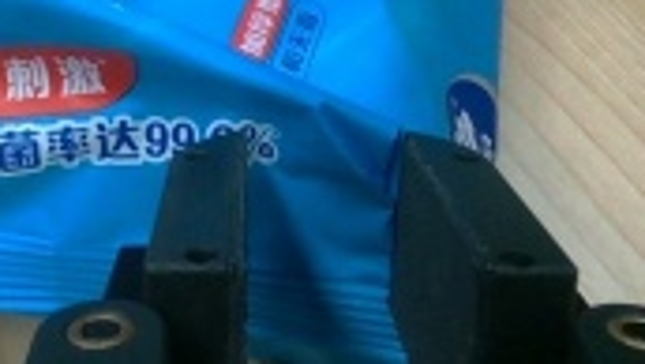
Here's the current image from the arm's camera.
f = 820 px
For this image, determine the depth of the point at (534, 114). around 181 millimetres
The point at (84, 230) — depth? around 105 millimetres
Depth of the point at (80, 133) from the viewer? around 101 millimetres
